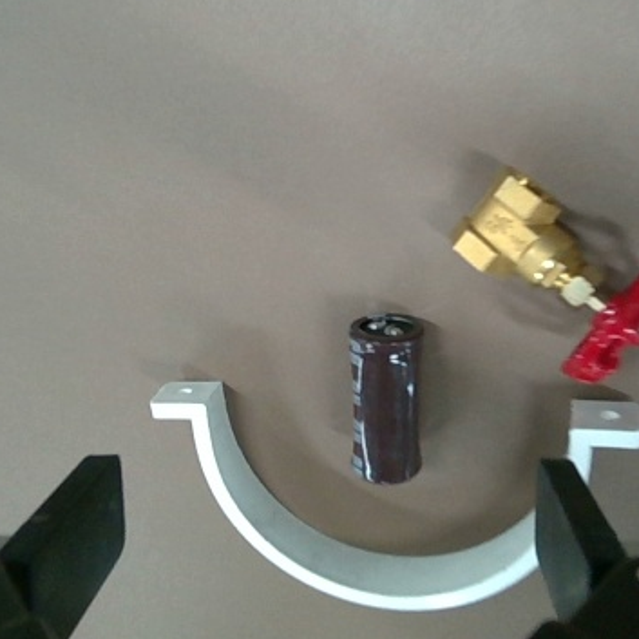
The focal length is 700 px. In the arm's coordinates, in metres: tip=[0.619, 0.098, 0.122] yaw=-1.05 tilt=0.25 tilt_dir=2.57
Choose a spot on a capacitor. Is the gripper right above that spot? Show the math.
Capacitor: pixel (388, 399)
Spot straight below the gripper: (407, 339)
Error right in the image ≈ -0.007 m
Error up in the image ≈ -0.022 m
Image right, in the arm's axes = (cos(yaw), sin(yaw)) = (cos(-1.05), sin(-1.05)) = (0.498, -0.867)
Image up, in the arm's axes = (-sin(yaw), cos(yaw)) = (0.867, 0.498)
Move = error right · image right + error up · image up = -0.007 · (0.498, -0.867) + (-0.022) · (0.867, 0.498) = (-0.023, -0.005) m
Target = tip + move = (0.619, 0.098) + (-0.023, -0.005) = (0.596, 0.093) m
Distance to move = √((-0.023)² + (-0.005)²) = 0.024 m
Lined up (within 0.02 m)? 0.024 ≥ 0.02, so no
